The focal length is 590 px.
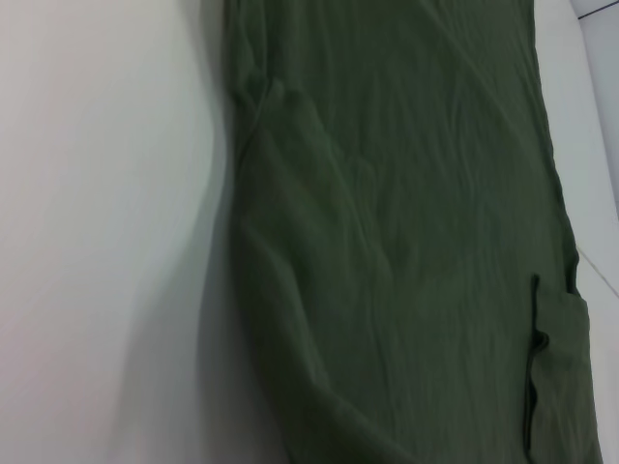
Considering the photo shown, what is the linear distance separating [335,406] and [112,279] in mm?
99

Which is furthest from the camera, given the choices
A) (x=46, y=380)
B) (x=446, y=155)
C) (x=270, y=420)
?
(x=446, y=155)

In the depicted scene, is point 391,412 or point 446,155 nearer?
point 391,412

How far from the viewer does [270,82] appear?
0.251 metres

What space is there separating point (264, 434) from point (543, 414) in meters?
0.308

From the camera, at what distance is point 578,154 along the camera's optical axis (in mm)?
816

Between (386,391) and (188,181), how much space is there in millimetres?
141

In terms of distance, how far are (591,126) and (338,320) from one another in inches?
33.71

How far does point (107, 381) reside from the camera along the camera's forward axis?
169 mm

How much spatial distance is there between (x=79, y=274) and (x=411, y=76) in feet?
0.958

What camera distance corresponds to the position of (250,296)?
215mm

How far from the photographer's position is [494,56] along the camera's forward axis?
57.1cm

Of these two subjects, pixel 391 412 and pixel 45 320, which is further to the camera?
pixel 391 412

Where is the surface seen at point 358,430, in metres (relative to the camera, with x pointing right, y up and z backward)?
(0.022, -0.078, -0.235)

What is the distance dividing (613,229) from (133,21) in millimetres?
863

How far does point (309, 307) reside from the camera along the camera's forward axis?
0.780 ft

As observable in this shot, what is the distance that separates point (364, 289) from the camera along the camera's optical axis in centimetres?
28.0

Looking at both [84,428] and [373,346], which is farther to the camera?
[373,346]

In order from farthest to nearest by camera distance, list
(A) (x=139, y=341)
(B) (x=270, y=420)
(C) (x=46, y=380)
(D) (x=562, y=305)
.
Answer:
1. (D) (x=562, y=305)
2. (B) (x=270, y=420)
3. (A) (x=139, y=341)
4. (C) (x=46, y=380)

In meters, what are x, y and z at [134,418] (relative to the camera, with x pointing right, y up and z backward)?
(-0.049, -0.053, -0.173)

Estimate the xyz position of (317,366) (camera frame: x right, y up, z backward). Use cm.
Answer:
(0.6, -5.2, -23.4)

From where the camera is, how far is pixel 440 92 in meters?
0.435

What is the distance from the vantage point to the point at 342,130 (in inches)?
12.12
